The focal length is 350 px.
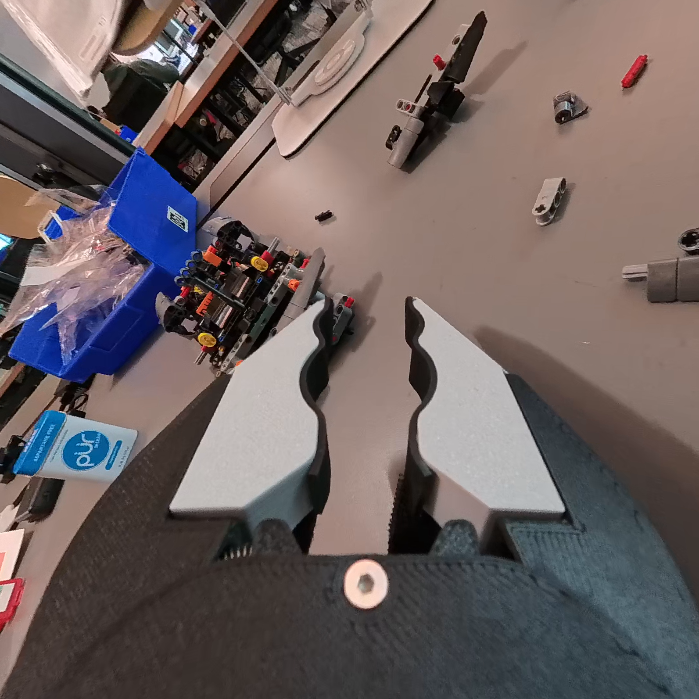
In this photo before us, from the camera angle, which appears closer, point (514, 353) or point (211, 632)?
point (211, 632)

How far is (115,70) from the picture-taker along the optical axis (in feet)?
9.197

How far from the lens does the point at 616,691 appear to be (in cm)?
4.0

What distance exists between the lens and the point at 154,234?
42.4cm

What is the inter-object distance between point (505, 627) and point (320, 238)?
279mm

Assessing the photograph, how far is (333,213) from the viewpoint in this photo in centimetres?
29.3

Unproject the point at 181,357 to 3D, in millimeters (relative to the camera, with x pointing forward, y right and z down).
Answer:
(373, -170, 7)

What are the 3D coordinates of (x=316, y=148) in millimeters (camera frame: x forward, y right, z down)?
(376, -35, -217)

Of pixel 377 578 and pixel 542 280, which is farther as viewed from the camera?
pixel 542 280

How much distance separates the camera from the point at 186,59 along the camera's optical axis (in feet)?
10.586

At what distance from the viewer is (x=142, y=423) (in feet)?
1.209

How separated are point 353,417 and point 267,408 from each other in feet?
0.359

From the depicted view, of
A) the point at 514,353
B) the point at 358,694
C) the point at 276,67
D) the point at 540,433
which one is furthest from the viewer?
the point at 276,67

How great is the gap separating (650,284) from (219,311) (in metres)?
0.243

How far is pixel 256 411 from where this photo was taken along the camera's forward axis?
8.4cm

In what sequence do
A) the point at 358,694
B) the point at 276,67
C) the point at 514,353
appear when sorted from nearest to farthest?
the point at 358,694, the point at 514,353, the point at 276,67

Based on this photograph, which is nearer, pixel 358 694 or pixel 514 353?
pixel 358 694

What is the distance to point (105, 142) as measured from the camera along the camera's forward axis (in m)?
0.619

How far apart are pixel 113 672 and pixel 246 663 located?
15mm

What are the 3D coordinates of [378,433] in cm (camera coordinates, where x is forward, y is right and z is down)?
(17.5, 1.5, 4.1)

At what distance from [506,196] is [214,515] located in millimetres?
193

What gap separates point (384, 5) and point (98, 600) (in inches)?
22.56

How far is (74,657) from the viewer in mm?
49
